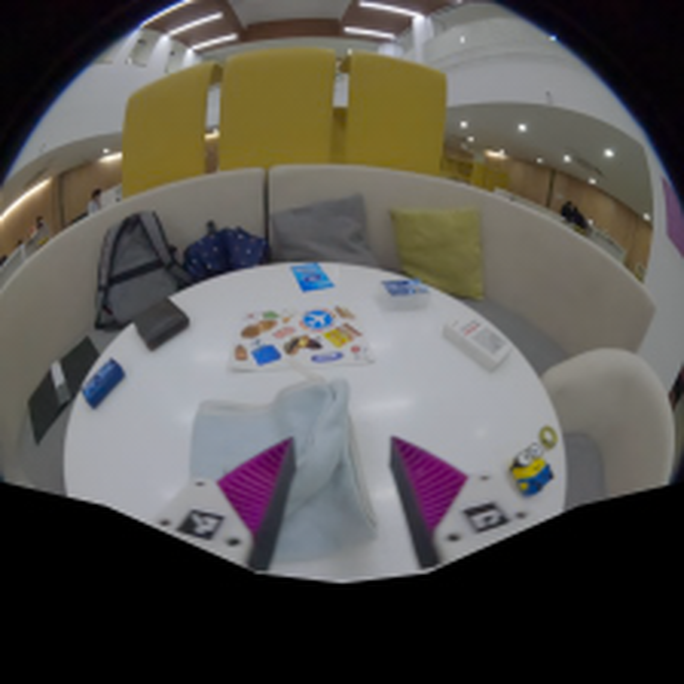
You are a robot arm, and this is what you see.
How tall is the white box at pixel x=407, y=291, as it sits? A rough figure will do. Roughly 35 millimeters.
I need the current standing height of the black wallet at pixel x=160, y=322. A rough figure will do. Roughly 28 millimeters.
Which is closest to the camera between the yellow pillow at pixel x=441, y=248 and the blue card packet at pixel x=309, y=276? The blue card packet.
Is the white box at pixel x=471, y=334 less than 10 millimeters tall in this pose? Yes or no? No.
